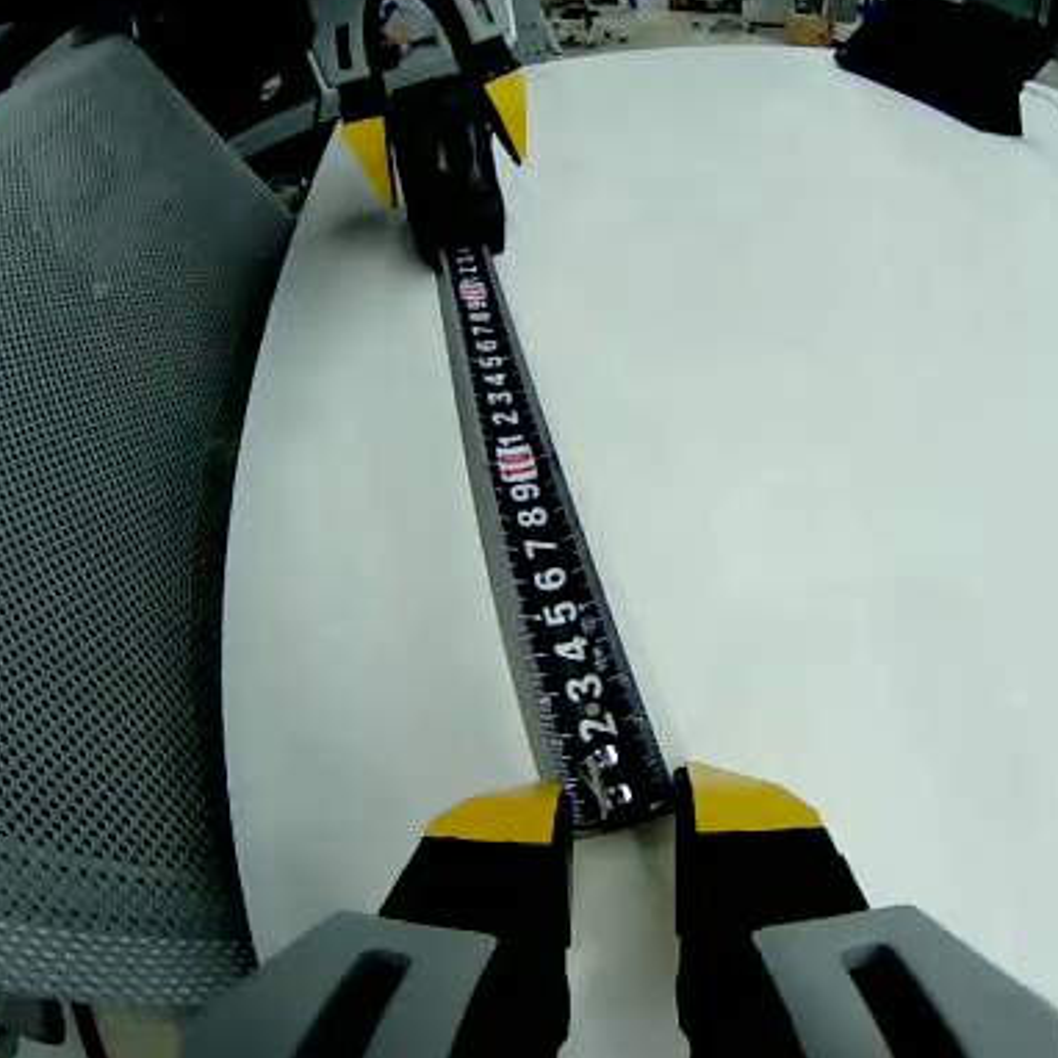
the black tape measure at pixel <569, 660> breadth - 0.026 meters
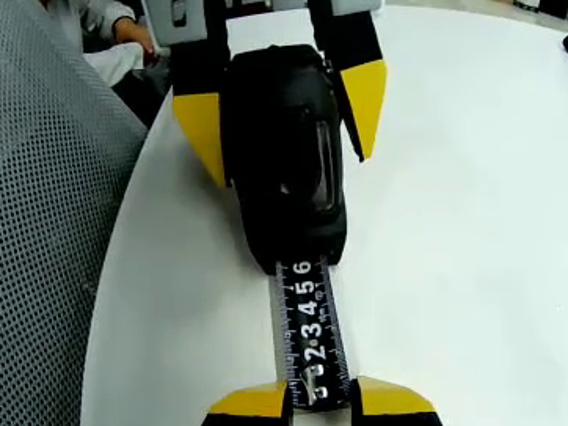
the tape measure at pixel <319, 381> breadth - 0.025 meters
